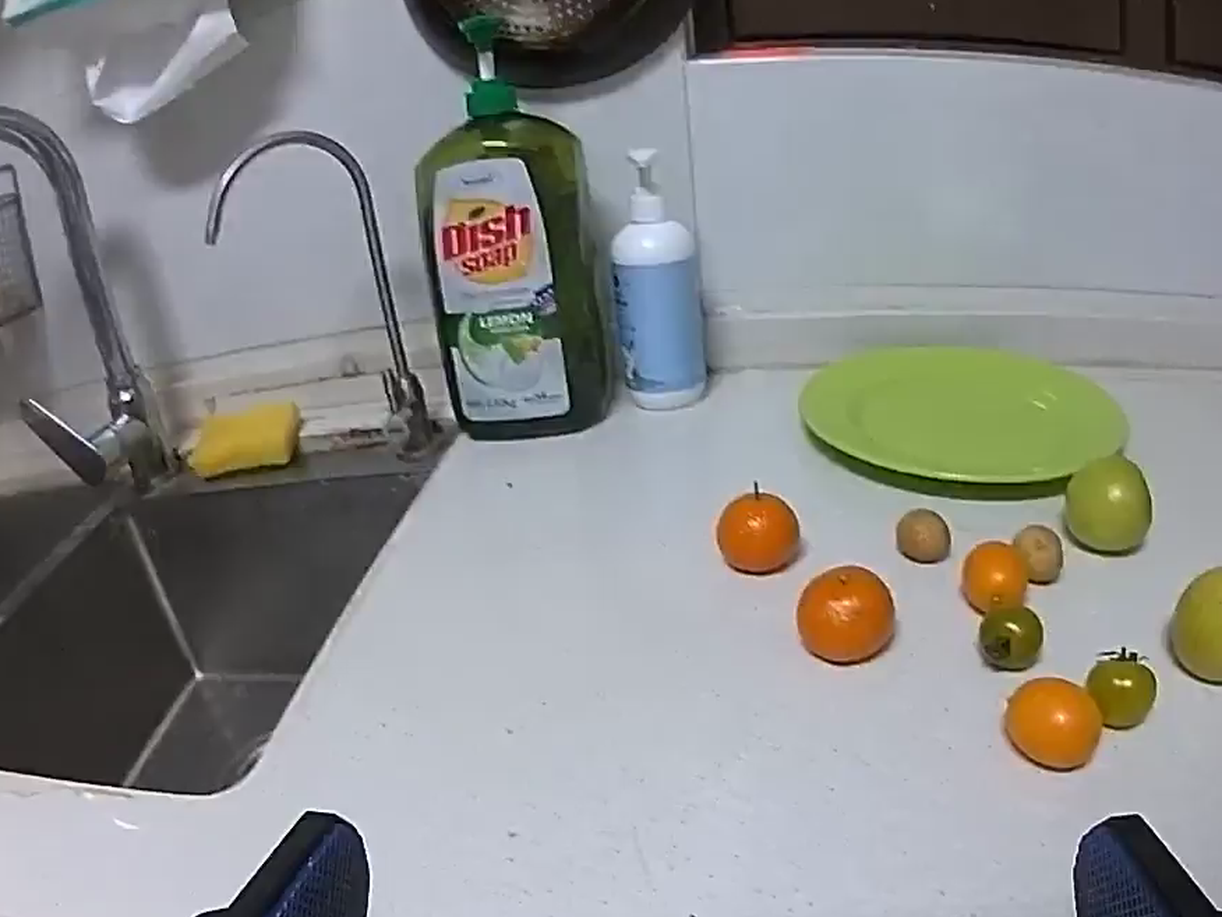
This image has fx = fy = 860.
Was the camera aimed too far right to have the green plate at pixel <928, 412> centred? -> No.
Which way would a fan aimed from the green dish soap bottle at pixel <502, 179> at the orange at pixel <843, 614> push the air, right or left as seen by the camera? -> Right.
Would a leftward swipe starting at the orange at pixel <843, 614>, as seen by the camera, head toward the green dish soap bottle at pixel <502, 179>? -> Yes.
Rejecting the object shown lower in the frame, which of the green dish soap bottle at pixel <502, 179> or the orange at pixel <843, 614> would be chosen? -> The green dish soap bottle.
